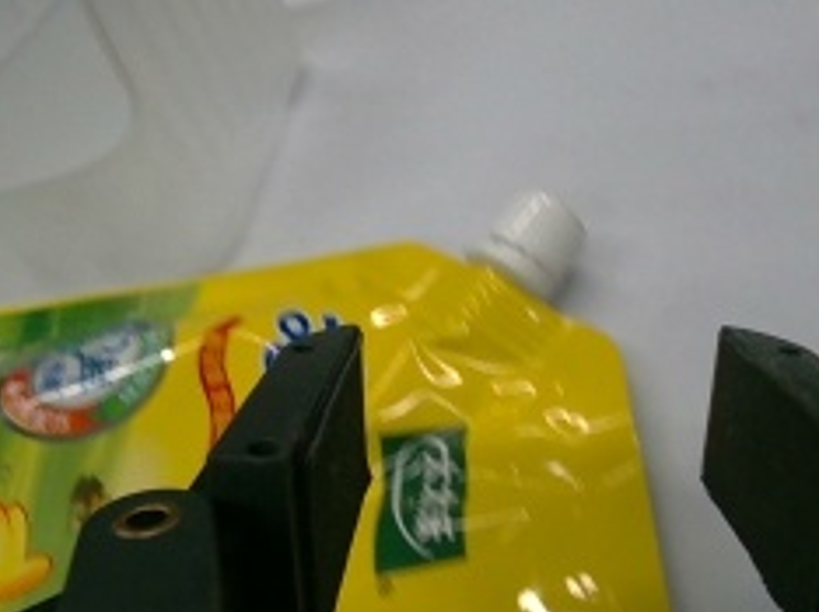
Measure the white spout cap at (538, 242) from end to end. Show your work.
Real size ≈ 2.2 cm
Edge pixels: (497, 217), (574, 264)
Size in pixels = √((574 − 497)² + (264 − 217)²) = 90 px
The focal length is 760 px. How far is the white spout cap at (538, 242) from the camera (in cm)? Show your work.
Depth = focal length × real size ÷ size in pixels = 760 × 2.2 ÷ 90 = 18.6 cm
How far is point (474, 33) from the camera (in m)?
0.280
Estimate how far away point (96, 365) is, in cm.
17.4
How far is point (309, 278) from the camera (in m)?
0.193
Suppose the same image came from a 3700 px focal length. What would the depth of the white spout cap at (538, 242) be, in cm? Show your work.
Depth = focal length × real size ÷ size in pixels = 3700 × 2.2 ÷ 90 = 90.4 cm
